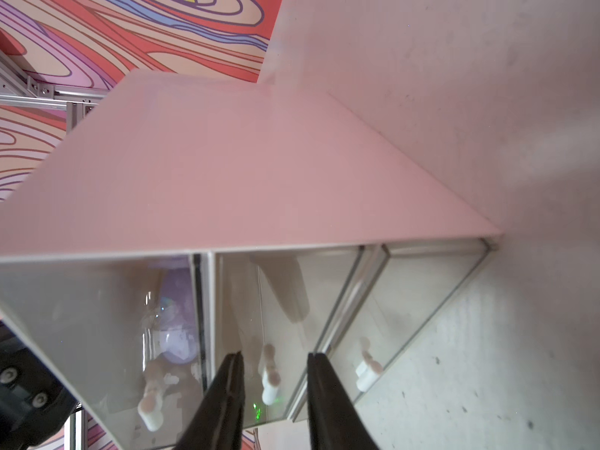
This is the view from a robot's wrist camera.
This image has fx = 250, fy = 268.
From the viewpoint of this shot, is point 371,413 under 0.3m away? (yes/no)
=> yes
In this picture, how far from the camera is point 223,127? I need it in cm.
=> Estimated at 11.7cm.
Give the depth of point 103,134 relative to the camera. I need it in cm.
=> Somewhere near 9.3cm.
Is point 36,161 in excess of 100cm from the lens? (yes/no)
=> no
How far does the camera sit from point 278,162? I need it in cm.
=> Around 10.1cm.
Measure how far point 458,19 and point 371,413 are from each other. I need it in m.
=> Looks like 0.198m.
